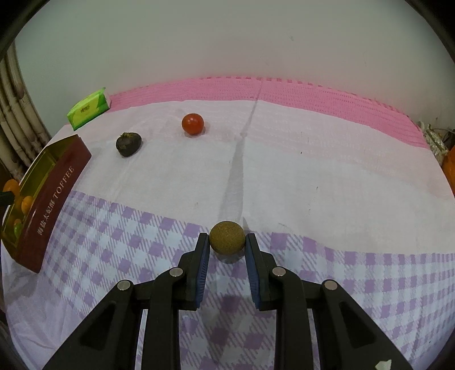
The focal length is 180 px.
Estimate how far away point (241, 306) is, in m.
0.105
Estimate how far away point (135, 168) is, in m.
0.205
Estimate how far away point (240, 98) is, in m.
0.296
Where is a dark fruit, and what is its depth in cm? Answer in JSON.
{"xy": [128, 143], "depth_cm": 21.2}
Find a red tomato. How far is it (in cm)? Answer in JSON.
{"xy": [192, 122], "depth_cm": 21.7}
